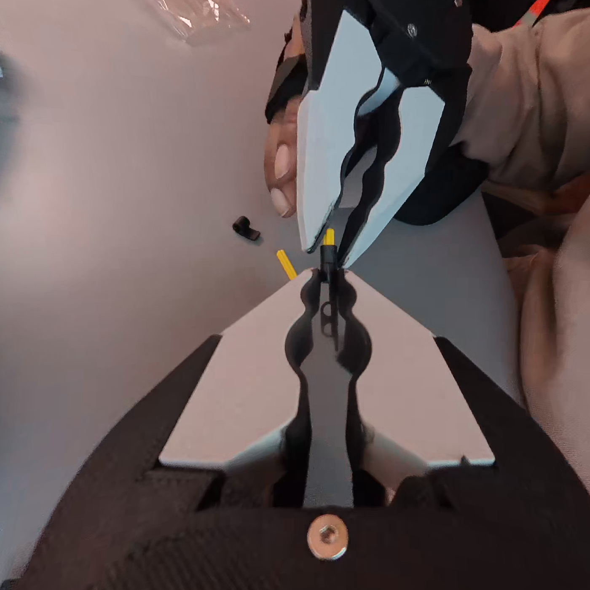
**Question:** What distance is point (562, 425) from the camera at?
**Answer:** The camera is separated from point (562, 425) by 179 mm.

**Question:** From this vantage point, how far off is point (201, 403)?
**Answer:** The distance between the lens and point (201, 403) is 78 mm.

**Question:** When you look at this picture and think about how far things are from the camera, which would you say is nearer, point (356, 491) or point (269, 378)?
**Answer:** Checking point (356, 491) against point (269, 378), the one with less depth is point (269, 378).

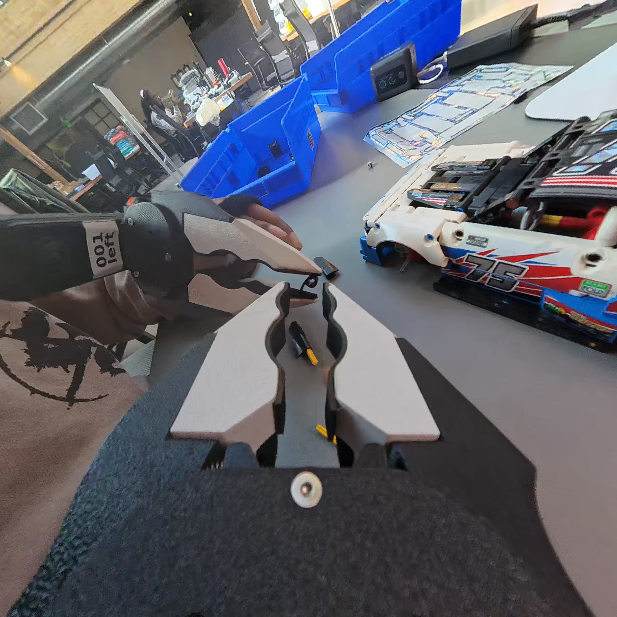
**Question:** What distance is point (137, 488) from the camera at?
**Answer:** The camera is separated from point (137, 488) by 53 mm.

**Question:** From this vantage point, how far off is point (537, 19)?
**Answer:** The distance between the lens and point (537, 19) is 371 mm.

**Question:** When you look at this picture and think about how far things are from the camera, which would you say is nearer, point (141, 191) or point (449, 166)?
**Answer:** Checking point (141, 191) against point (449, 166), the one with less depth is point (449, 166).

